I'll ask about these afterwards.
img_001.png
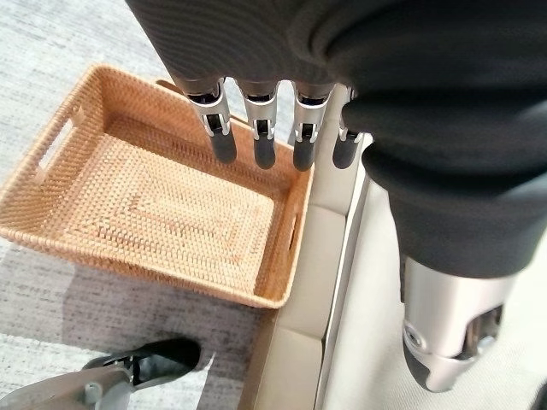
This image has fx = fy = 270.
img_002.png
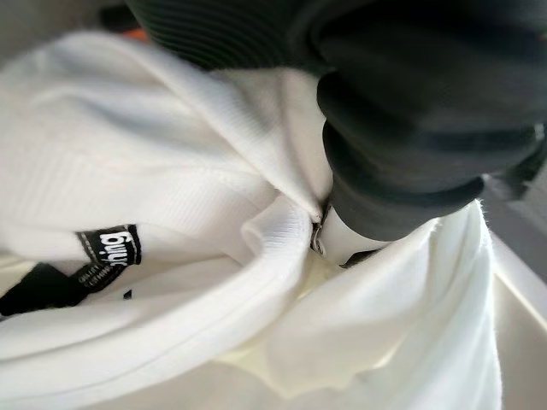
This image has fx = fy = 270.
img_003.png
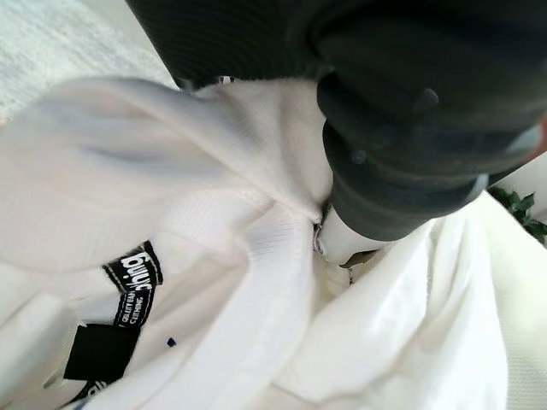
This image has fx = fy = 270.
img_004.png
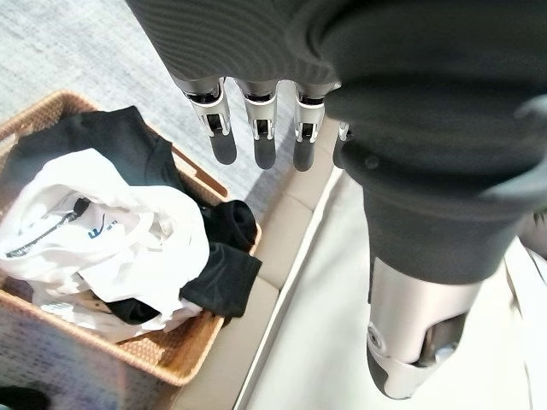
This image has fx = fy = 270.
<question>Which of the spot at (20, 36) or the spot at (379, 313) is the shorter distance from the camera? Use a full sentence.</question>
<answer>Comparing the spot at (20, 36) with the spot at (379, 313), the nearer to the camera is the spot at (379, 313).</answer>
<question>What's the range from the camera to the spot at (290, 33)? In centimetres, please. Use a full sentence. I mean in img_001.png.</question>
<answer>From the look of it, the spot at (290, 33) is 6.5 cm from the camera.</answer>
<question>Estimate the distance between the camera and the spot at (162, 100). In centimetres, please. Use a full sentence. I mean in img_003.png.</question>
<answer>The distance from the camera to the spot at (162, 100) is 8.2 cm.</answer>
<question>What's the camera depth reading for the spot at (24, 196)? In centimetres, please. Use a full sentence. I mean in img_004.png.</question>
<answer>The depth of the spot at (24, 196) is 29.0 cm.</answer>
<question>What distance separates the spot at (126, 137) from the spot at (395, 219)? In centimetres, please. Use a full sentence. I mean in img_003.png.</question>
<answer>Measured point to point, the spot at (126, 137) and the spot at (395, 219) are 8.4 cm apart.</answer>
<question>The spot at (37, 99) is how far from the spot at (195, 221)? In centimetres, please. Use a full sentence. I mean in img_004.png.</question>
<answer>Taking depth into account, the spot at (195, 221) and the spot at (37, 99) are 51.3 cm apart.</answer>
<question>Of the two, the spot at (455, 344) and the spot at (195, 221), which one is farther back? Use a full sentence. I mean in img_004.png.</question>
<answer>Between the spot at (195, 221) and the spot at (455, 344), the one that lies farther from the camera is the spot at (195, 221).</answer>
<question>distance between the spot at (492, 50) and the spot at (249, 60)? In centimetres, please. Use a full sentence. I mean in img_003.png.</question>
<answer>The straight-line distance between the spot at (492, 50) and the spot at (249, 60) is 5.6 cm.</answer>
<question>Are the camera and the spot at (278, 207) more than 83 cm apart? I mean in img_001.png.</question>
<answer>no</answer>
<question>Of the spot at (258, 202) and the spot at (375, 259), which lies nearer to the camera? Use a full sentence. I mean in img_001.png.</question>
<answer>The spot at (258, 202) and the spot at (375, 259) differ in depth, and the closer of them is the spot at (375, 259).</answer>
